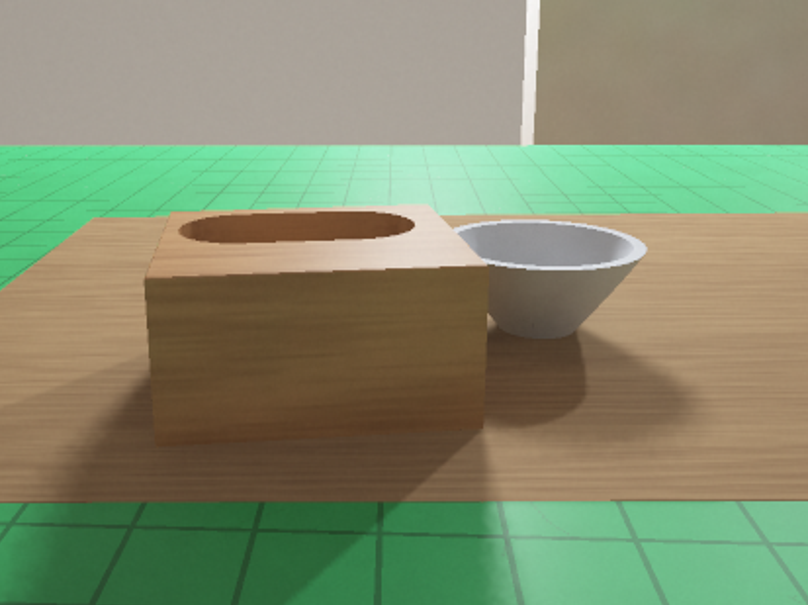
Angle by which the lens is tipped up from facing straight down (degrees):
72
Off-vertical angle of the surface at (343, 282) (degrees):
1
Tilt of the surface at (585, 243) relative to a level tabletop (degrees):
57
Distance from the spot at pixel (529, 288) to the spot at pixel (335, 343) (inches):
4
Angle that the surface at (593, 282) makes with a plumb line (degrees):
34
